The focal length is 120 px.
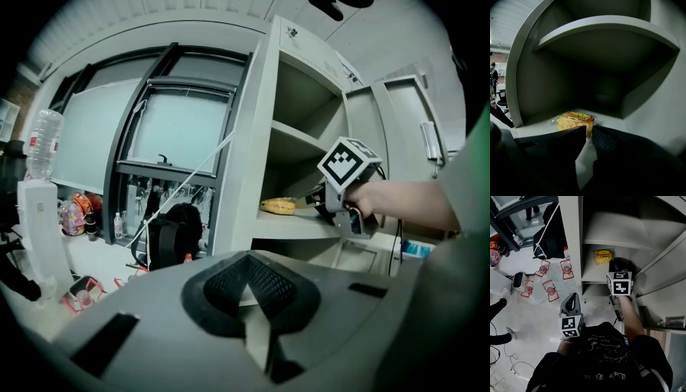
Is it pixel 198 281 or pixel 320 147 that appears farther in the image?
pixel 320 147

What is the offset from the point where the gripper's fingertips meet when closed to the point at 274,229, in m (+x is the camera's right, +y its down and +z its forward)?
(0.038, 0.001, 0.068)

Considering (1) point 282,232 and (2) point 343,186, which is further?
(1) point 282,232

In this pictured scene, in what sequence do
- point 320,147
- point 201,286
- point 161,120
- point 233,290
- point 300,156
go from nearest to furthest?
point 201,286
point 233,290
point 320,147
point 300,156
point 161,120

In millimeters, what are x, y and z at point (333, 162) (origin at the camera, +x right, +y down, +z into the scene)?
(139, -53, 154)

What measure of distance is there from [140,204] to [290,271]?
1.174 meters

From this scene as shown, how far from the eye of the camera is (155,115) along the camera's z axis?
721mm

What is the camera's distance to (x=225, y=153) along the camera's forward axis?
82.8 centimetres

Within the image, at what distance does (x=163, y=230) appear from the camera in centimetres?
49.3

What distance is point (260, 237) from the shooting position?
6.78 inches

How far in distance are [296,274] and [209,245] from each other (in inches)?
37.67

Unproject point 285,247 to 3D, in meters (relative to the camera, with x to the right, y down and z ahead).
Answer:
(0.177, 0.231, 0.468)

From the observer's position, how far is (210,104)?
0.833m

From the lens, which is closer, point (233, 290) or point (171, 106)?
point (233, 290)

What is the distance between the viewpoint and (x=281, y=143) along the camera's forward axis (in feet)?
0.989

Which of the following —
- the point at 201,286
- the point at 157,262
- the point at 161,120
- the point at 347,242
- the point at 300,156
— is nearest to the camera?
the point at 201,286

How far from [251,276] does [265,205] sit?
0.195 metres

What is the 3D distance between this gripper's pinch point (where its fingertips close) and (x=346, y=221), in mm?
183

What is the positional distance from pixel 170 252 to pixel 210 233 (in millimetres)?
429

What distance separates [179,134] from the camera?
79.0cm

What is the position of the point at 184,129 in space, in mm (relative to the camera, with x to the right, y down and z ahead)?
(-497, -531, 796)

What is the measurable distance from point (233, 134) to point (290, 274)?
2.069 ft

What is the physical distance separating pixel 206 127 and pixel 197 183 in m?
0.470

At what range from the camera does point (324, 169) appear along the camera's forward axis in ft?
0.557

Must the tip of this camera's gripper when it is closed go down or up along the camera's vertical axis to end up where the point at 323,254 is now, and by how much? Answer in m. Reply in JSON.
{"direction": "down", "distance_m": 0.125}

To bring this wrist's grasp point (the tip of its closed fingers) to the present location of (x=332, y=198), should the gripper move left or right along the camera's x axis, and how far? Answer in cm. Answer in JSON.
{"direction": "right", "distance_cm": 13.4}

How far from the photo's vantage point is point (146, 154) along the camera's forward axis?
2.399ft
